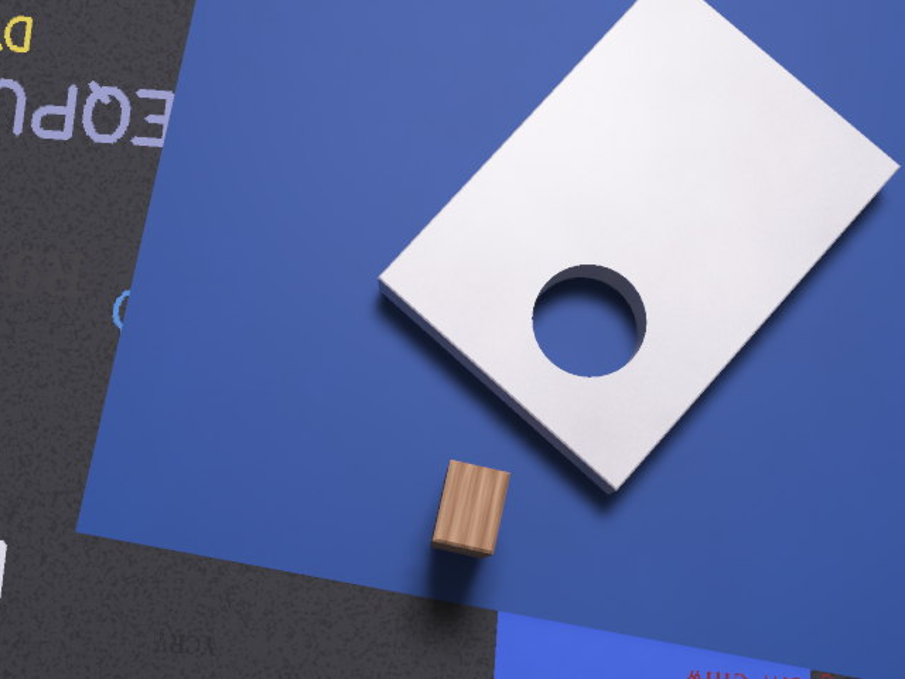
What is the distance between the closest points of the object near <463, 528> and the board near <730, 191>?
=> 19 millimeters
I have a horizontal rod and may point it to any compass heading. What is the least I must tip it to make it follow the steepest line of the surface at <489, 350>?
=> 0 degrees
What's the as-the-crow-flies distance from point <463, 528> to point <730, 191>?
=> 127 millimeters
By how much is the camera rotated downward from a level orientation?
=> 80 degrees
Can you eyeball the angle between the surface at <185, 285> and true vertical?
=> 90 degrees
